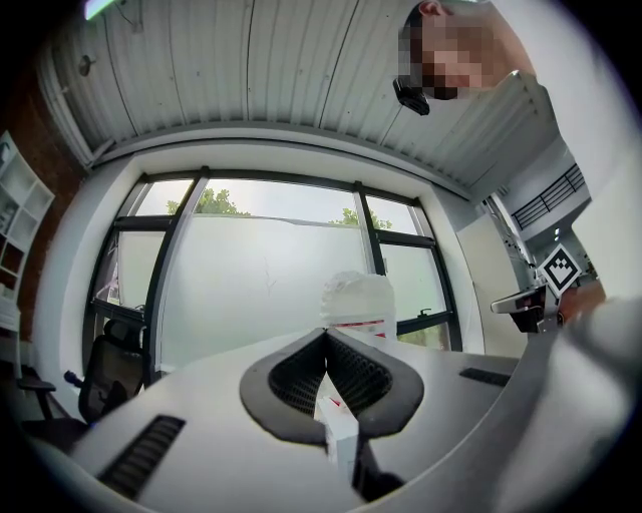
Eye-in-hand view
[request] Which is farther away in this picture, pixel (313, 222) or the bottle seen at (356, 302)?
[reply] pixel (313, 222)
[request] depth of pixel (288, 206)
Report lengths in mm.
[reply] 1316
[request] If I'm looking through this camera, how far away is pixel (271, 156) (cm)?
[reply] 125.0
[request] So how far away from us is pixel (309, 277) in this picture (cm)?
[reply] 109.3
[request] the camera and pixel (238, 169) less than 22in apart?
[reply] nope
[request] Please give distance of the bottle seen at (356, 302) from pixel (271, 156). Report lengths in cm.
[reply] 147.2
